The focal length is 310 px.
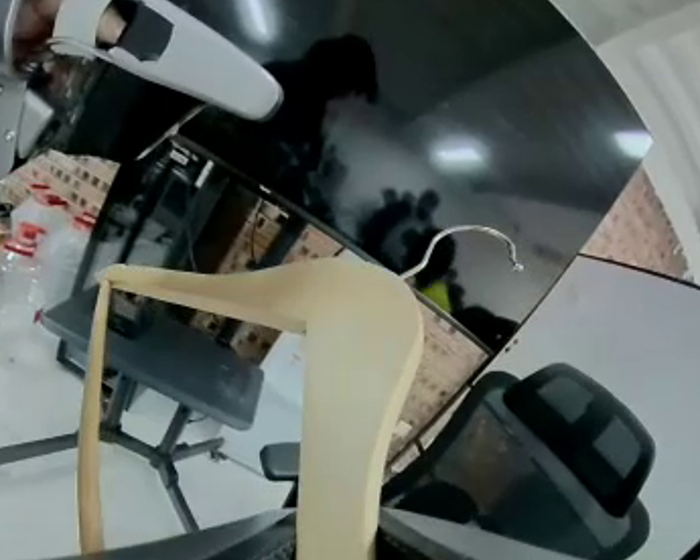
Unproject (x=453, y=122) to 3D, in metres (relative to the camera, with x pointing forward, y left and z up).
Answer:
(0.514, -0.174, 0.277)

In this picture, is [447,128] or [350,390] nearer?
[350,390]

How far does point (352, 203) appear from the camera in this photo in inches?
21.05

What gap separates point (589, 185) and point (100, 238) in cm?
128.0

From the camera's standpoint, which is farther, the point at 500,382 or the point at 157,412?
the point at 157,412

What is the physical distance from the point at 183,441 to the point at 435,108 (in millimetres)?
1182

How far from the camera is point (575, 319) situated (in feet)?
3.436

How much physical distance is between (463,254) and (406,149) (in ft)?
0.701

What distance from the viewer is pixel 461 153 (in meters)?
0.526

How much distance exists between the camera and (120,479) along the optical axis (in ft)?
2.043

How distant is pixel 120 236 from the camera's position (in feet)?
2.690

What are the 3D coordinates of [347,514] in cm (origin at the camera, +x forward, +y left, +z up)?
(7.3, 0.0, -6.8)

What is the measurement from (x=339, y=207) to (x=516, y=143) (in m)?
0.345

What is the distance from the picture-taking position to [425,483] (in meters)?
0.567

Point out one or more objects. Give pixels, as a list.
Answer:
- wooden hanger [354,520]

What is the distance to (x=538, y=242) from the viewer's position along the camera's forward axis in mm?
574

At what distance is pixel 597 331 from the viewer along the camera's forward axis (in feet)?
3.016

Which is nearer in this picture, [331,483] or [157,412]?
[331,483]
